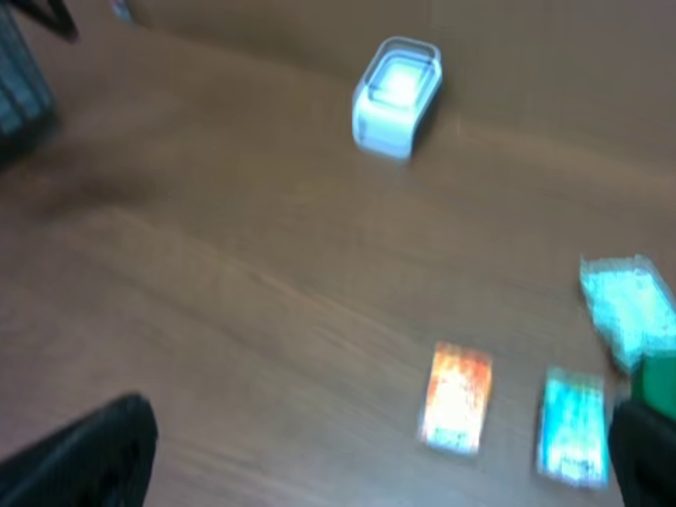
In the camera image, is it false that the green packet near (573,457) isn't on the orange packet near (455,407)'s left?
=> no
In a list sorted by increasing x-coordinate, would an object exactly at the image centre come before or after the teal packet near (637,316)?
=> before
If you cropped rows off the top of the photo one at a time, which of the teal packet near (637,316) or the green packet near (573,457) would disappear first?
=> the teal packet
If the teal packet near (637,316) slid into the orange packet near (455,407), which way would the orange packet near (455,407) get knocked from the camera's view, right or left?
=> left
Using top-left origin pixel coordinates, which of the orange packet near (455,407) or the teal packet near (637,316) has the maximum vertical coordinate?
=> the orange packet
